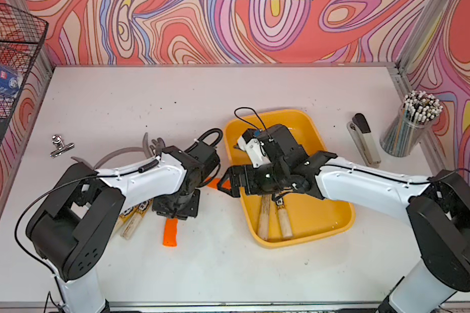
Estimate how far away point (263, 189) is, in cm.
79.0
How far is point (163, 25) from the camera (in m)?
1.151
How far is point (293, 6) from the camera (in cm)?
111.1
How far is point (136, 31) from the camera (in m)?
1.168
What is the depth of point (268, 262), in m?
0.840
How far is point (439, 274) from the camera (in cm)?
48.8
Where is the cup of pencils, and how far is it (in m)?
(419, 109), 0.883 m
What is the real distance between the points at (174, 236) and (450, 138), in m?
0.800
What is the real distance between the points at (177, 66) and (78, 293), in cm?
82.2
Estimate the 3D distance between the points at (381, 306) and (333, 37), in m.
0.784
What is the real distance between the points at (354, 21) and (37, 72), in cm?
102.7
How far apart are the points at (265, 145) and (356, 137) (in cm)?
43.3
